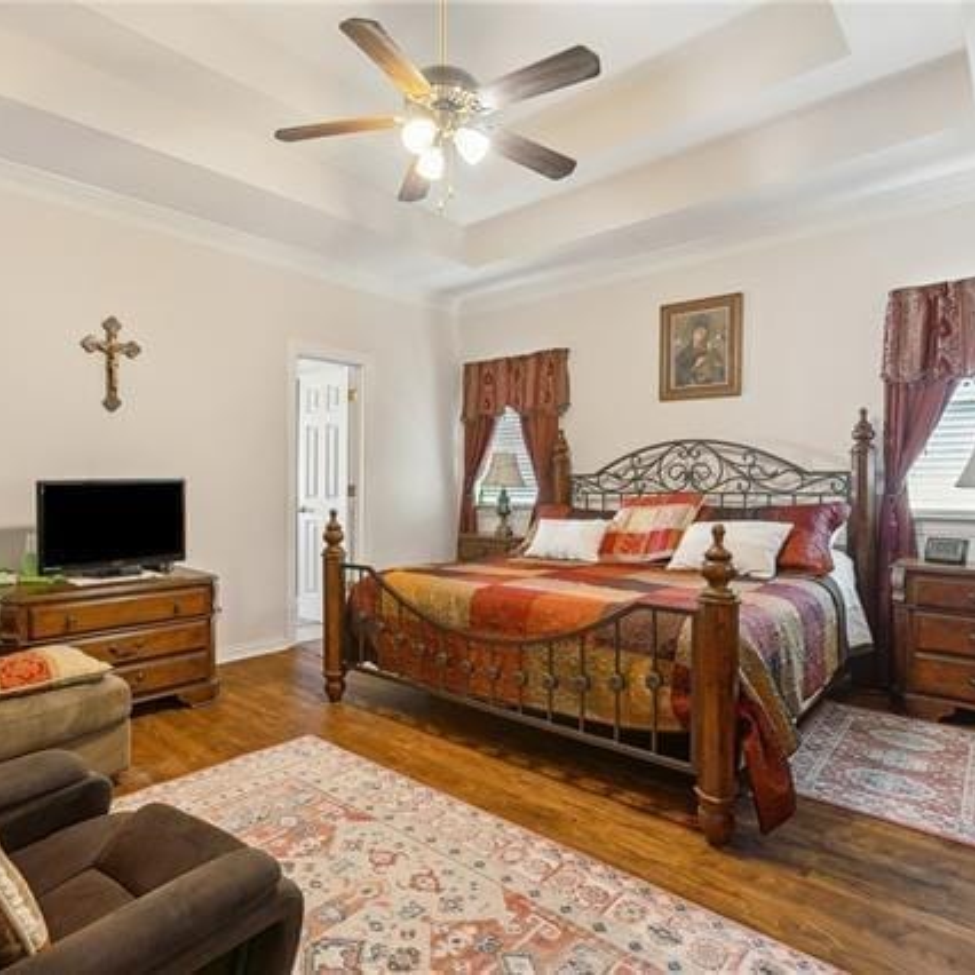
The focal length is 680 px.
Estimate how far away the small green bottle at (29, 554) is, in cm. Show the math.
Edges: (27, 531), (28, 578)
True size: about 25.2 cm
Size in pixels = sqrt((28 - 27)^2 + (578 - 531)^2) = 47 px
Depth = focal length * true size / size in pixels = 680 * 25.2 / 47 = 364.6 cm
